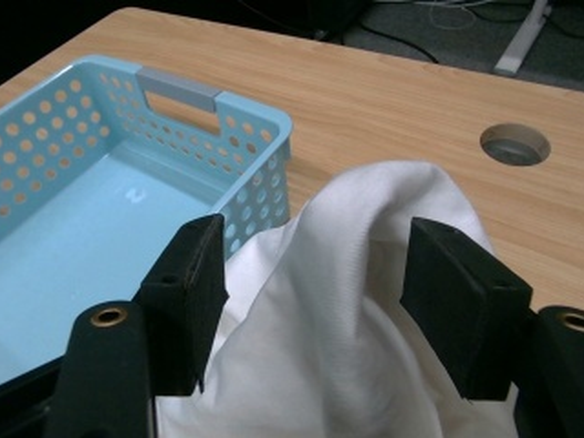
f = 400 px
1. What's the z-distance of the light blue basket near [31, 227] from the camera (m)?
0.311 m.
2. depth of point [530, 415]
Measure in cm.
6.8 cm.
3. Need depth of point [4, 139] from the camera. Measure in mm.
282 mm.
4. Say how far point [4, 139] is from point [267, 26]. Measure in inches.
56.0 in.
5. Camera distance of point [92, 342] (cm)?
5.8 cm.
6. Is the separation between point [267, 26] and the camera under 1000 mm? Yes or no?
No.
